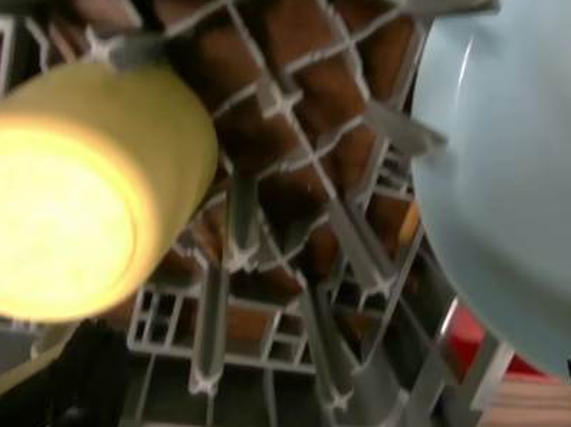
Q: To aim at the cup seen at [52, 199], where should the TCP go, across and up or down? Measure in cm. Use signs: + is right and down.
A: -7.2, -2.0
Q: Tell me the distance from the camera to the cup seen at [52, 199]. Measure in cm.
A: 11.1
